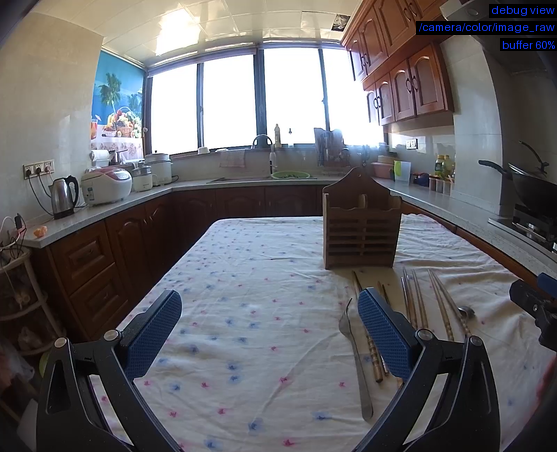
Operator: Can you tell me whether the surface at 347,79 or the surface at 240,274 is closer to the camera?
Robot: the surface at 240,274
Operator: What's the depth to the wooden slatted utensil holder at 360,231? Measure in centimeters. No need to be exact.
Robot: roughly 36 cm
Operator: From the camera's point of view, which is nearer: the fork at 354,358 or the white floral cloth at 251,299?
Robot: the fork
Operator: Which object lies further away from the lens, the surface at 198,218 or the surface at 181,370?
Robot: the surface at 198,218
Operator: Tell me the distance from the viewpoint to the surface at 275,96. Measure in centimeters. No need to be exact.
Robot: roughly 190 cm
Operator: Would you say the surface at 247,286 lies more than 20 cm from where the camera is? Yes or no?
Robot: yes
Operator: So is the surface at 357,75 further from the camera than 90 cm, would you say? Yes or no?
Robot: yes
